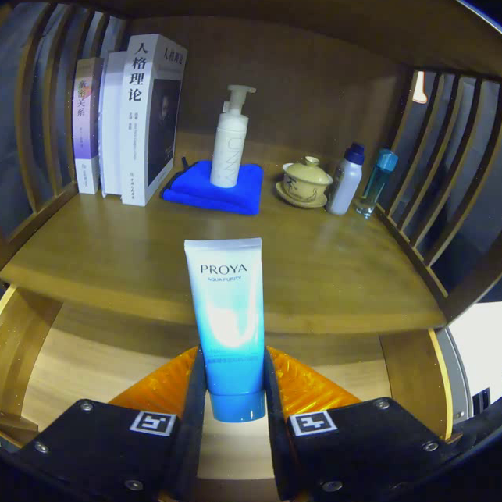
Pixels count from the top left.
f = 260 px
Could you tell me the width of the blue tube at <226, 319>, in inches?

1.3 inches

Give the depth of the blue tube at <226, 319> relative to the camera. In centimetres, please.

12.0 centimetres

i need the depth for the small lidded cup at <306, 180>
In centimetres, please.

35.6 centimetres

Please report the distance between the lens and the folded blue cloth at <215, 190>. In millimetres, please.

356 millimetres

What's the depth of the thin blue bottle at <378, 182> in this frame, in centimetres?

37.8 centimetres

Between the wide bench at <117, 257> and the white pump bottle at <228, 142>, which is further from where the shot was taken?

the white pump bottle

